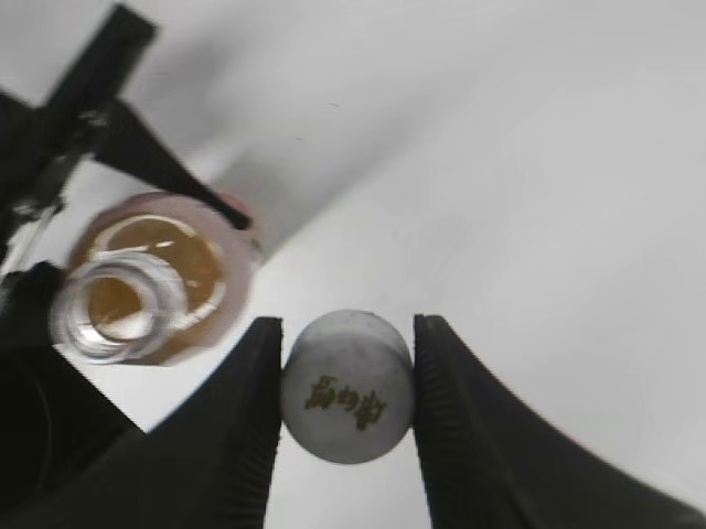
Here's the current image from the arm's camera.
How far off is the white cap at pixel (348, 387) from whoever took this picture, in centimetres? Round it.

11 centimetres

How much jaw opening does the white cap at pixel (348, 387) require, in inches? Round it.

1 inch

